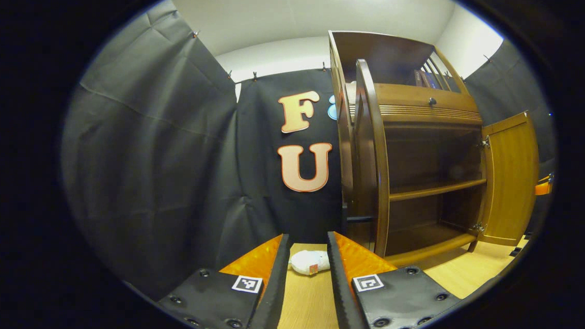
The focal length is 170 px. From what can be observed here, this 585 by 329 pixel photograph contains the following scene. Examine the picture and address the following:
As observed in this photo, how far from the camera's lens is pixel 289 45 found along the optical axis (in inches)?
50.20

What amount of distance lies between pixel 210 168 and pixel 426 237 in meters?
1.154

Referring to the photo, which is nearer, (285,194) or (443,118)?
(443,118)

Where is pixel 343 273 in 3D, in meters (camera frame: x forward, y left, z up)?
(0.073, -0.027, -0.073)

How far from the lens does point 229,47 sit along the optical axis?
4.914 ft

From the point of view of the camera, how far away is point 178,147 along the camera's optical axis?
577 millimetres

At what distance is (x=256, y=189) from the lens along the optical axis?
105.1 centimetres

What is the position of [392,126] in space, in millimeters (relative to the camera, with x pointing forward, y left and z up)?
(392, -278, 120)

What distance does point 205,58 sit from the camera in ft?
2.150

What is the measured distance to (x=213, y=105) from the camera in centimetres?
82.8

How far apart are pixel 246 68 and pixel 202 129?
40.43 inches

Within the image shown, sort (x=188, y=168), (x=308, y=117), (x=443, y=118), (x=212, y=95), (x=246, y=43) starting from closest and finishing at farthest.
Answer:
(x=443, y=118)
(x=188, y=168)
(x=212, y=95)
(x=308, y=117)
(x=246, y=43)

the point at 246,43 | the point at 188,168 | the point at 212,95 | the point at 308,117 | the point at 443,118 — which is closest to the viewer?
the point at 443,118

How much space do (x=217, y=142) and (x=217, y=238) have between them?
60.2cm

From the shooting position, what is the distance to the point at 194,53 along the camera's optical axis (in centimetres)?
55.8

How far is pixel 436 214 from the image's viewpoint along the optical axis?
63.7 centimetres

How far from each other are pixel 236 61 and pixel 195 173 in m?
1.587

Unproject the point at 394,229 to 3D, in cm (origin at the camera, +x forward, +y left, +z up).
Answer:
(71.5, -55.0, -41.5)

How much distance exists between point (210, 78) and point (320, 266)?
1.201 meters

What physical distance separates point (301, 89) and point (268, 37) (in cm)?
121.3

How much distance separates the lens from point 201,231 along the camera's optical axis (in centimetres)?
65.5

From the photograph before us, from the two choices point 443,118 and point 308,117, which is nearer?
point 443,118

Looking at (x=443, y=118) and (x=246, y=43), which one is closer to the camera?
(x=443, y=118)
